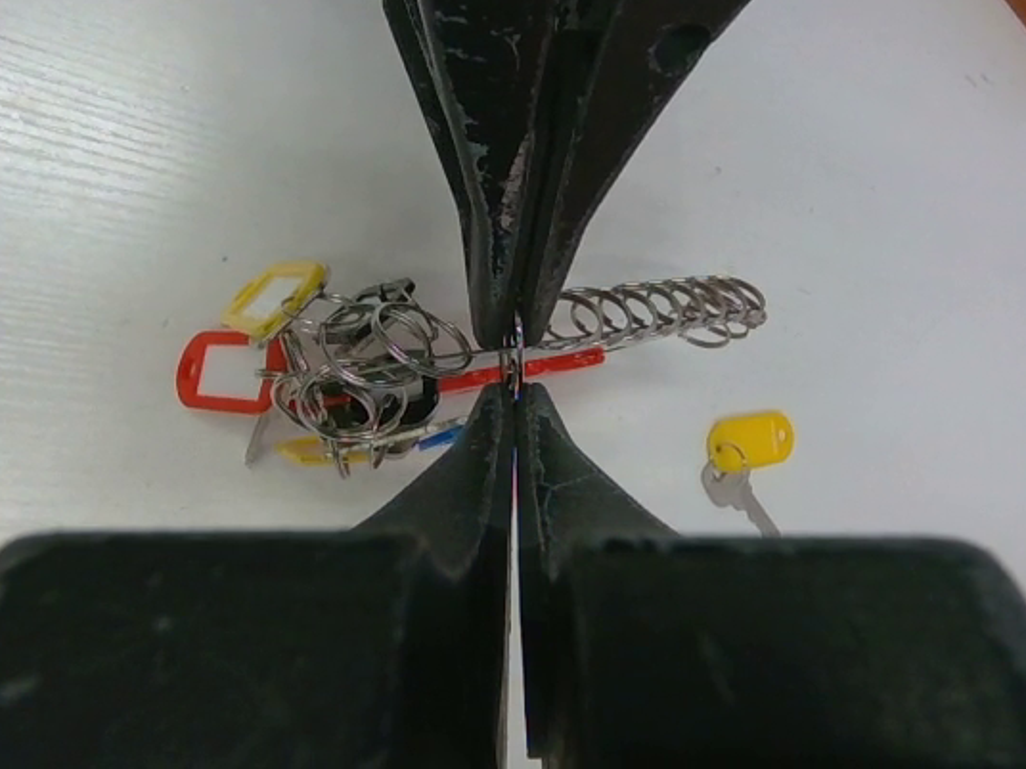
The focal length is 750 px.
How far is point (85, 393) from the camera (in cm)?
20.5
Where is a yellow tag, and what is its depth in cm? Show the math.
Location: (745, 442)
Endpoints: (745, 415), (754, 468)
Apparent span = sqrt((754 - 745)^2 + (468 - 415)^2) = 54 px
Actual span ≈ 2.2 cm
Depth = focal length * actual span / apparent span = 750 * 2.2 / 54 = 30.6 cm
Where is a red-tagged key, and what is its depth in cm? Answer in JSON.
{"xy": [217, 368], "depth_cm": 21.0}
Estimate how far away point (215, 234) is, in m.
0.223
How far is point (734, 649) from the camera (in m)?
0.031
